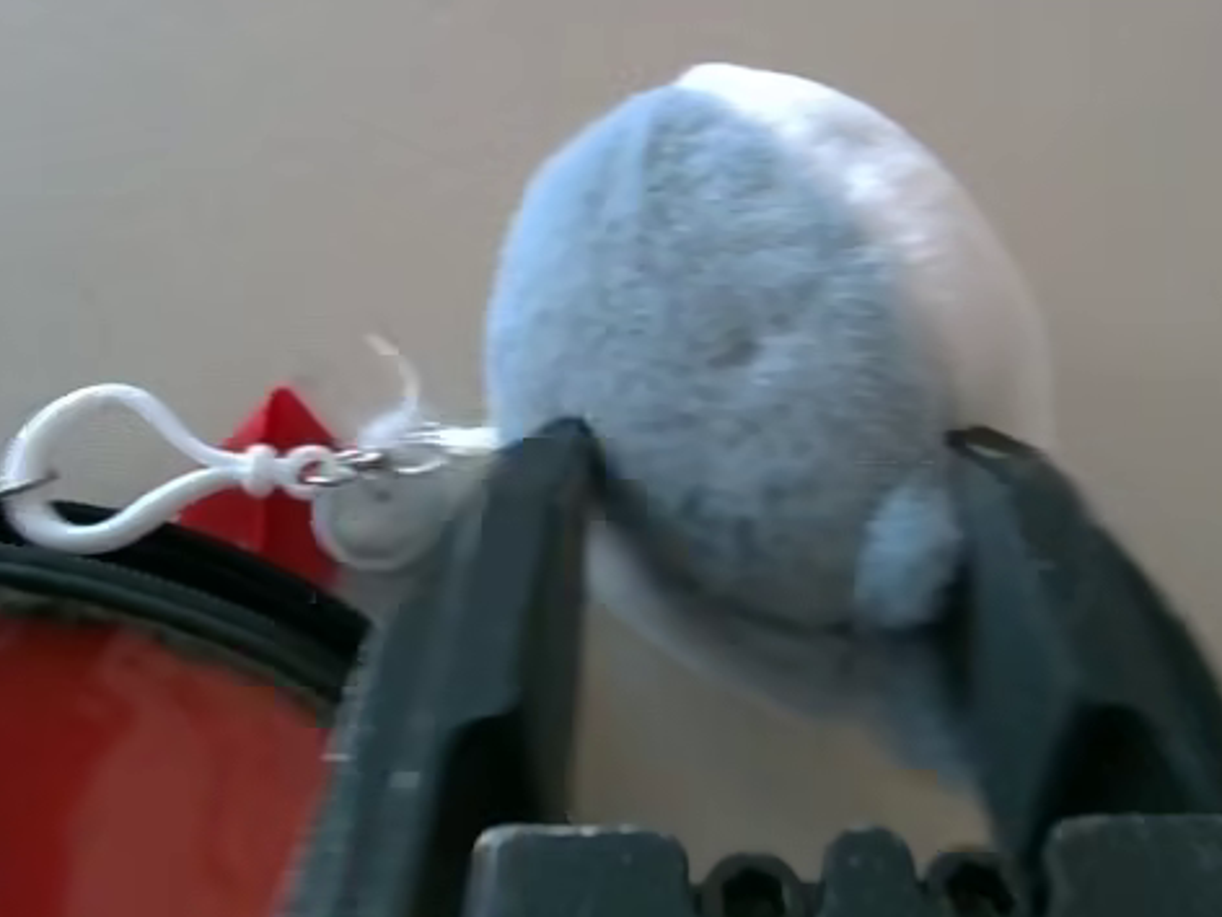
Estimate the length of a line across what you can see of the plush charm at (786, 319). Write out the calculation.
Actual size: about 6.8 cm
Opposite edges: (602, 597), (907, 138)
Size in the image = sqrt((907 - 602)^2 + (597 - 138)^2) = 551 px
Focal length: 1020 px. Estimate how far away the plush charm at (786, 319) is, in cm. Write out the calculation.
Depth = focal length * actual size / size in the image = 1020 * 6.8 / 551 = 12.6 cm
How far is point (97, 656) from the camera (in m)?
0.155
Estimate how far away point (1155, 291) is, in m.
0.208
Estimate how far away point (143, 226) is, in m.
0.198
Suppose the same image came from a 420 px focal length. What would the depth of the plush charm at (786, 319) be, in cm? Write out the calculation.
Depth = focal length * actual size / size in the image = 420 * 6.8 / 551 = 5.2 cm
